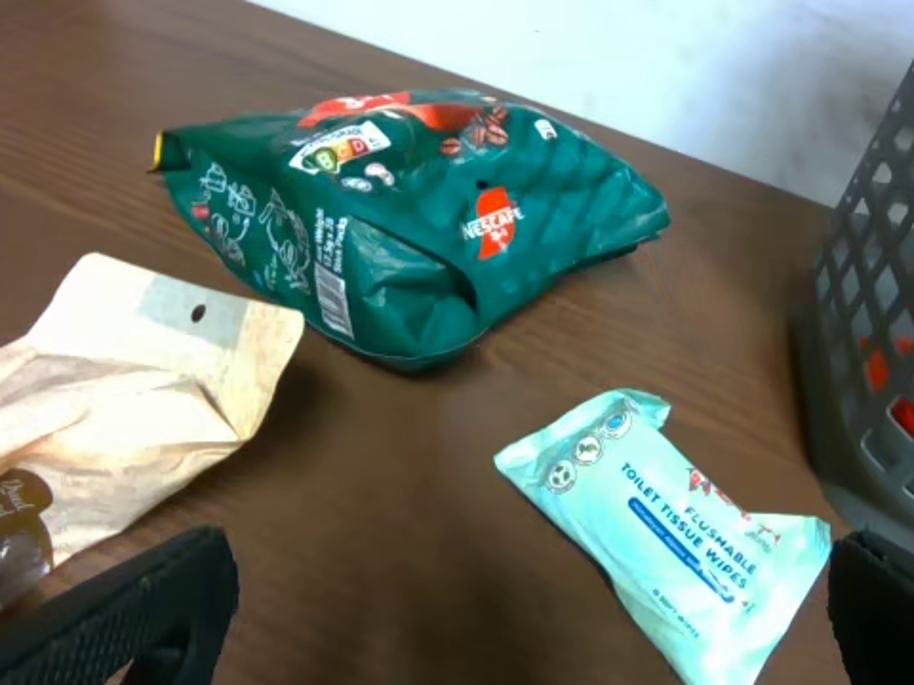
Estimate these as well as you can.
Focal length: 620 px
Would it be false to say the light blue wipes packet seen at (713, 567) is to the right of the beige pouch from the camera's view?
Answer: no
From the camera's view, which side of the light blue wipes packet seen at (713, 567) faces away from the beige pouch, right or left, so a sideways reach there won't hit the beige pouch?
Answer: right
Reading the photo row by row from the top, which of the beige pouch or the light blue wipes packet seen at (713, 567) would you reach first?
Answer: the beige pouch
